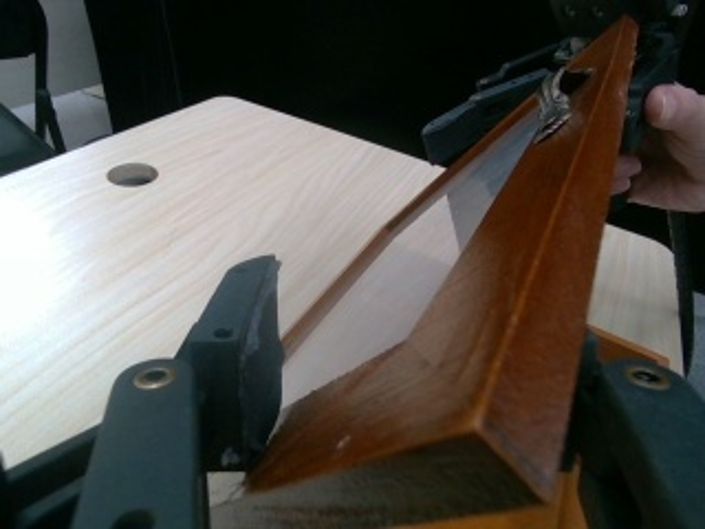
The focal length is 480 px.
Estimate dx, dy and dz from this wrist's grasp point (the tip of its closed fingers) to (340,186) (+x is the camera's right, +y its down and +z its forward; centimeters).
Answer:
(-1.7, -9.3, 40.9)

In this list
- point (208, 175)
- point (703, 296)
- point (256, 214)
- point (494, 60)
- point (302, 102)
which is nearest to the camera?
point (256, 214)

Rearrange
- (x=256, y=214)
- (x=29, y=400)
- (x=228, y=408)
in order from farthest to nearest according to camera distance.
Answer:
(x=256, y=214), (x=29, y=400), (x=228, y=408)

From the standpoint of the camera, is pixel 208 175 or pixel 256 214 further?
pixel 208 175

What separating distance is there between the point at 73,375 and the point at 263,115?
1.488ft

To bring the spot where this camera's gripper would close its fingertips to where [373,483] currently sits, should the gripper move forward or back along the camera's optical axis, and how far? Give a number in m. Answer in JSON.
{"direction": "back", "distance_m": 0.055}

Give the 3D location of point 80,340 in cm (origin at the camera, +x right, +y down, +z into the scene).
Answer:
(-18.2, 5.1, 30.9)

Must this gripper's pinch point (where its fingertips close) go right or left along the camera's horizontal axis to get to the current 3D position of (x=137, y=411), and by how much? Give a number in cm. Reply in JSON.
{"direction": "left", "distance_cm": 3.2}

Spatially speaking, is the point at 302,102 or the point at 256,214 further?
the point at 302,102

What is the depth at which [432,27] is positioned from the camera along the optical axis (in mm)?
1117

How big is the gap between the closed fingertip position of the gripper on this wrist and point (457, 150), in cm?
21.1

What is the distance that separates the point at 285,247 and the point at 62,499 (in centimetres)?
36.5

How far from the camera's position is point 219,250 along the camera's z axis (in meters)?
0.41

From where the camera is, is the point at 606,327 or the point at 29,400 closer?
the point at 29,400

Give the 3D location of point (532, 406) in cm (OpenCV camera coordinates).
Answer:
(1.9, 1.5, 5.2)

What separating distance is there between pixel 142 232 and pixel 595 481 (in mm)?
407

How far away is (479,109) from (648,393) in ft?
0.84

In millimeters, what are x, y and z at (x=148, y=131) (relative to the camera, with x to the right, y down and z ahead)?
(-246, -161, 562)

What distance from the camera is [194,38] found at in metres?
1.43

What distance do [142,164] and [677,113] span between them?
46.3 cm

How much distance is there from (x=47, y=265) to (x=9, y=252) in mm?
36

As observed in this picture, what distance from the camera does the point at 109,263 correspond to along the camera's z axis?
1.215ft

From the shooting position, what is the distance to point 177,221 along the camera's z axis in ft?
1.40

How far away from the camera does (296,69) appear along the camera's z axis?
1339mm

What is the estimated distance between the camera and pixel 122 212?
427 mm

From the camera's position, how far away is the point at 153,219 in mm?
426

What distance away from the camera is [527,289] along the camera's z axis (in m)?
0.06
